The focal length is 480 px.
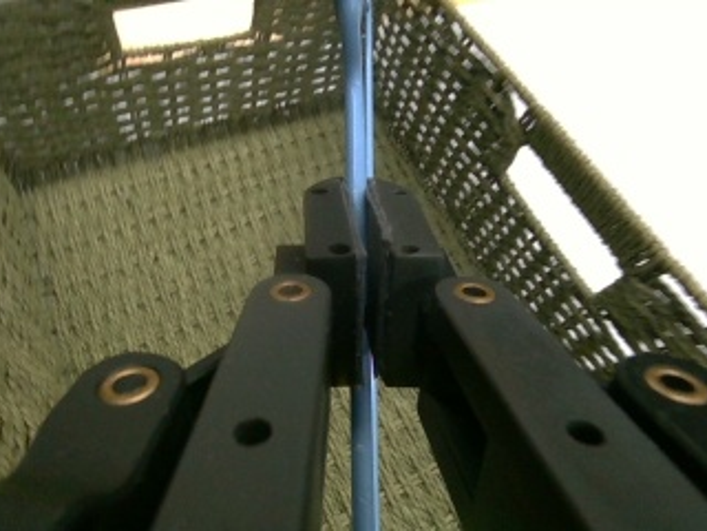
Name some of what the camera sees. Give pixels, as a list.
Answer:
- hanger [359, 109]

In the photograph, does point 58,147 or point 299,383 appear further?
point 58,147

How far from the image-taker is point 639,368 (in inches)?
2.64

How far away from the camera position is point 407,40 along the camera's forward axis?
1.017 ft

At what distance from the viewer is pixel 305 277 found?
0.084 meters

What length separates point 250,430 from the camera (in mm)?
55

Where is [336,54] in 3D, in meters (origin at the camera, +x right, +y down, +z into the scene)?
(-0.012, -0.151, 0.341)

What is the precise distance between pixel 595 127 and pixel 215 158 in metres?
0.317

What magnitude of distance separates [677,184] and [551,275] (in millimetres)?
219

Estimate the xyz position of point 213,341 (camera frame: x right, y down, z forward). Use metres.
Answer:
(-0.078, 0.042, 0.263)

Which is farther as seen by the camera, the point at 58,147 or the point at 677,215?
the point at 677,215

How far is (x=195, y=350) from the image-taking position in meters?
0.258

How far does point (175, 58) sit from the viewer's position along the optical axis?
28.8 centimetres

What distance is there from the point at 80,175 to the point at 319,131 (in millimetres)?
164

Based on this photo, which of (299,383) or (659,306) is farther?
(659,306)

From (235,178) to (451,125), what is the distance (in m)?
0.143

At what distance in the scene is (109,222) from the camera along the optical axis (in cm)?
28.3

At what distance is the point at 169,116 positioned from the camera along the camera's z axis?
1.022 feet
